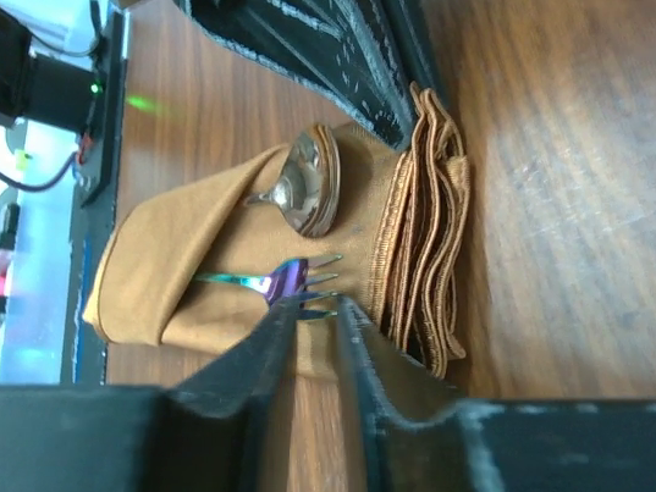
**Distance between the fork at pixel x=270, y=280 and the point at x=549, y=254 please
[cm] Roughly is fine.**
10

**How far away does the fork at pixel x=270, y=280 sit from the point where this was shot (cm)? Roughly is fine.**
19

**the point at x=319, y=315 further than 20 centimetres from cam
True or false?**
False

